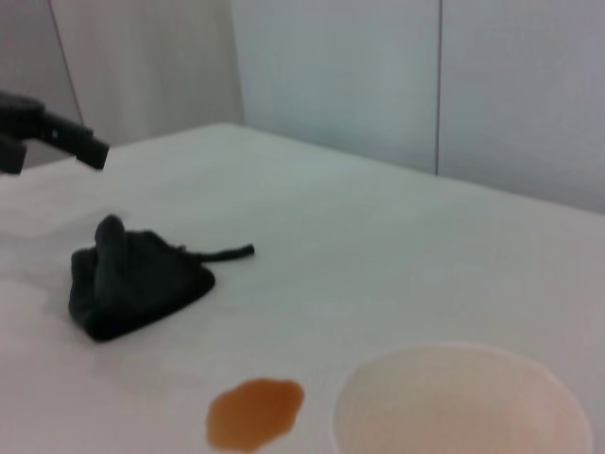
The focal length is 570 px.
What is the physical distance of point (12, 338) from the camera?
1.213ft

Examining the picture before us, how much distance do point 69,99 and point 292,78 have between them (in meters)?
1.27

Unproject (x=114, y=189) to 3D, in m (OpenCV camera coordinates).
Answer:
(-0.212, -0.043, 0.628)

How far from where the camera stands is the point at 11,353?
355 millimetres

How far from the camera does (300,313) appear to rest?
1.208 ft

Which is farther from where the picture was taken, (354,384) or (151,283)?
(151,283)

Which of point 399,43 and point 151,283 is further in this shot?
point 399,43

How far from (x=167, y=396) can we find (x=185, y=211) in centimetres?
27.7

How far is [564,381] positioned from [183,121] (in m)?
1.20

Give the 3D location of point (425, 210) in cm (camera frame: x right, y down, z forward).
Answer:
(10.4, -1.6, 50.9)

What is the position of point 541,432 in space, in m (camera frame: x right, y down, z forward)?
(0.103, 0.090, 0.256)

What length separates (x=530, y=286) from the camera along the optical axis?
379 mm

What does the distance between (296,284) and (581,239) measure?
219mm

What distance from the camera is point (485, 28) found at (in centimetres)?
53.4

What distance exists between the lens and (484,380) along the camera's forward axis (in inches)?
11.52

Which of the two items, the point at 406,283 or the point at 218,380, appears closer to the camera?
the point at 218,380

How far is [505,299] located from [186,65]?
1.06m

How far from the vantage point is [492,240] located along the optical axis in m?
0.45

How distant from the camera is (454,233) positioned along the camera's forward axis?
46.3 centimetres

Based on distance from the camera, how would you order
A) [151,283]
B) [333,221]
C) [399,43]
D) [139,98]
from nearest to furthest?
[151,283] → [333,221] → [399,43] → [139,98]

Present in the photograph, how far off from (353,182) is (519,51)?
7.72 inches

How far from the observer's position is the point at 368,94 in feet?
2.22

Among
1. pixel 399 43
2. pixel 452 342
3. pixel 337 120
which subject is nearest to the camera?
pixel 452 342
